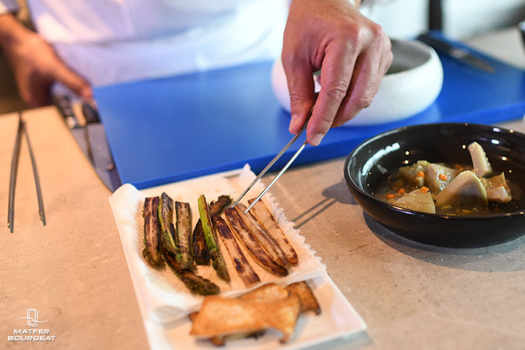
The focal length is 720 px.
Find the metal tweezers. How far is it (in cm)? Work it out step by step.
Position in the image: (15, 171)
Edge pixels: (11, 233), (19, 111)
Apparent span = sqrt((19 - 11)**2 + (233 - 111)**2) = 122 px
Physical span ~ 14.2 cm
Distance from the camera = focal length * physical span / apparent span = 720 * 14.2 / 122 = 83.8 cm
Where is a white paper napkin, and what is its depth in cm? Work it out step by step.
Position in the image: (164, 282)
Edge pixels: (123, 244), (305, 242)
Apparent span = sqrt((305 - 123)**2 + (244 - 242)**2) = 182 px
Physical span ~ 15.9 cm
Distance from the camera = focal length * physical span / apparent span = 720 * 15.9 / 182 = 62.9 cm
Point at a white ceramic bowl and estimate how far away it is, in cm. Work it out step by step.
Position in the image: (394, 87)
Edge pixels: (277, 99), (442, 78)
Apparent span = sqrt((442 - 277)**2 + (99 - 78)**2) = 166 px
Physical span ~ 19.5 cm
Distance from the camera = focal length * physical span / apparent span = 720 * 19.5 / 166 = 84.6 cm
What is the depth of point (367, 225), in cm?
68.3
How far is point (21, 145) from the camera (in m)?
0.93
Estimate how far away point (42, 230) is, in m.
0.72
